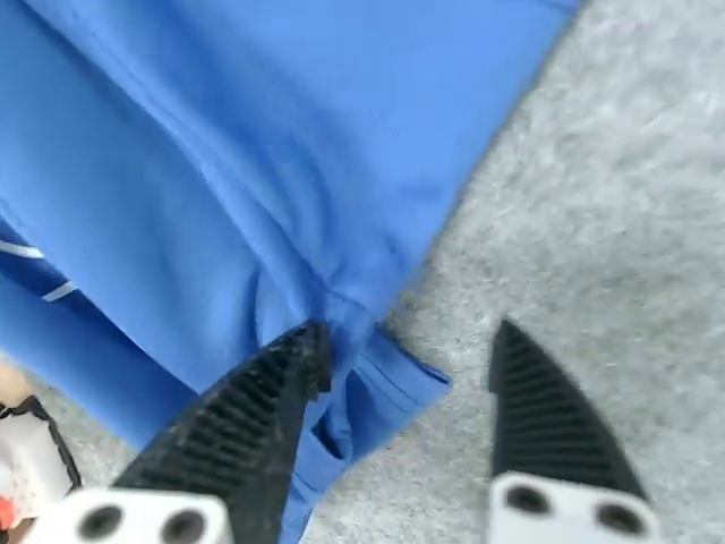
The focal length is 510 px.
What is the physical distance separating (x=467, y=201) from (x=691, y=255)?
0.055 m

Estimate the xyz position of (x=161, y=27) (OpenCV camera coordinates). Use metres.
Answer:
(-0.046, -0.056, 0.122)

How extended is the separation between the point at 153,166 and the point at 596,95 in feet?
0.373

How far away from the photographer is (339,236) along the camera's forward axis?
14.0cm

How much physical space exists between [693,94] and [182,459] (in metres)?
0.122

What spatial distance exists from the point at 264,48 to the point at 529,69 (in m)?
0.060

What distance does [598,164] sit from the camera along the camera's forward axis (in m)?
0.119

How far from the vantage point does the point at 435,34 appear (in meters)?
0.112

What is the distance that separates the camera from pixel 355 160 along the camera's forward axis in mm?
129

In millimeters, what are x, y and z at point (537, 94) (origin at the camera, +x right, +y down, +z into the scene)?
(40, -38, 114)

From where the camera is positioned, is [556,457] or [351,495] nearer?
[556,457]

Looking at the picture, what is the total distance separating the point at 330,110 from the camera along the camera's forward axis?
124 mm

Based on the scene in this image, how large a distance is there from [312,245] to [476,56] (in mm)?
63

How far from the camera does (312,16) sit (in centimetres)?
11.6

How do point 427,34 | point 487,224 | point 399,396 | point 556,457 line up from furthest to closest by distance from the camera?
point 399,396 → point 487,224 → point 427,34 → point 556,457

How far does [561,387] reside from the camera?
0.317 ft

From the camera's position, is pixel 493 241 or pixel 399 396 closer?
pixel 493 241

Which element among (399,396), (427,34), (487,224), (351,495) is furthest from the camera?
(351,495)

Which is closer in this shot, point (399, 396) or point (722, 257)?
point (722, 257)

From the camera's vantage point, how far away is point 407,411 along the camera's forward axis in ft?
0.564

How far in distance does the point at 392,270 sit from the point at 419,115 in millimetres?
42

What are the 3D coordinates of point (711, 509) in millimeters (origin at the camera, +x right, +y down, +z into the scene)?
(118, 81, 169)

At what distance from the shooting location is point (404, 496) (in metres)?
0.202
